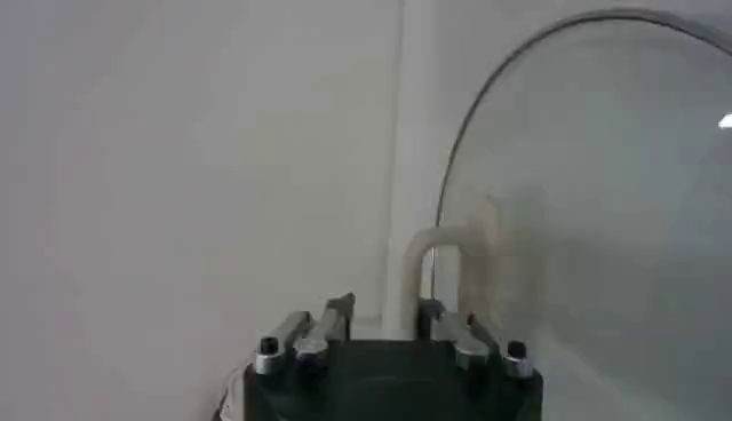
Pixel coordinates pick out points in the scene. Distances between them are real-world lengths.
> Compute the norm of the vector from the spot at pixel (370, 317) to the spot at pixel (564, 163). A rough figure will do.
45 cm
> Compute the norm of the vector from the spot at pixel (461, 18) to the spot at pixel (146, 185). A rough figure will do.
46 cm
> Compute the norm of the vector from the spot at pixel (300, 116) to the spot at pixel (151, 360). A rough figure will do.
43 cm
